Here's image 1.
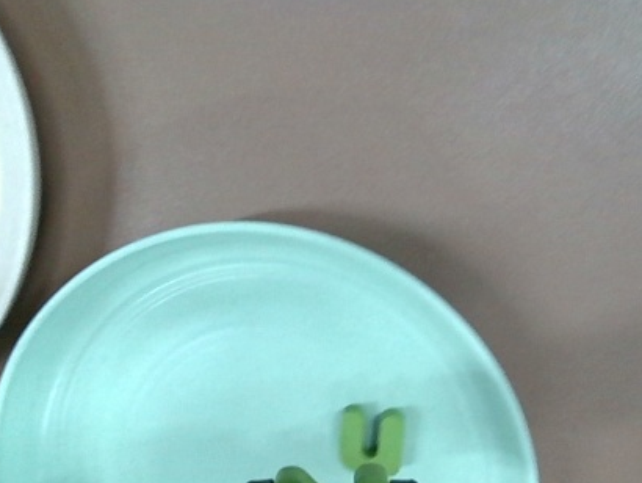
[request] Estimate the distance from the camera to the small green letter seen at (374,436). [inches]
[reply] 8.8
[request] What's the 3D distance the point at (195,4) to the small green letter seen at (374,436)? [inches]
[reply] 6.7
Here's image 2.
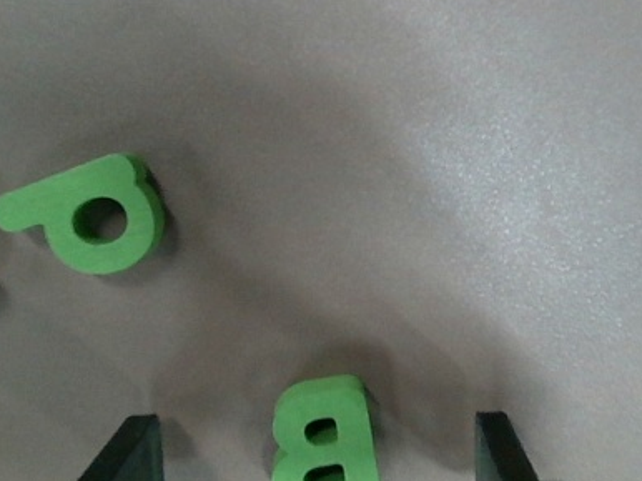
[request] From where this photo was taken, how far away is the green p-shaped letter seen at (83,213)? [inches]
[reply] 5.7
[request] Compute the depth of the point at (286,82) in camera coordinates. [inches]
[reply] 5.6
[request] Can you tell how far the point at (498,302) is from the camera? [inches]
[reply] 5.9
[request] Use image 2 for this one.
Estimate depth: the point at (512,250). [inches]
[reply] 5.8
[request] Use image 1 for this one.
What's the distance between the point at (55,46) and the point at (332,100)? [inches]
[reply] 4.1
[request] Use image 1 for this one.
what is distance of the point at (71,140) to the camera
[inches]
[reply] 9.4
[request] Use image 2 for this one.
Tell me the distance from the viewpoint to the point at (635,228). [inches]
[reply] 5.7
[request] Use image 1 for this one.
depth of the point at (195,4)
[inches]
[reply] 8.9
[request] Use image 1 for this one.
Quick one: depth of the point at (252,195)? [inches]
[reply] 9.0
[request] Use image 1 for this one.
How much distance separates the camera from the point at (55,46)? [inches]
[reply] 9.3
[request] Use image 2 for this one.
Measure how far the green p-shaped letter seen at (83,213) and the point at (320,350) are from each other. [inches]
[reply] 2.4
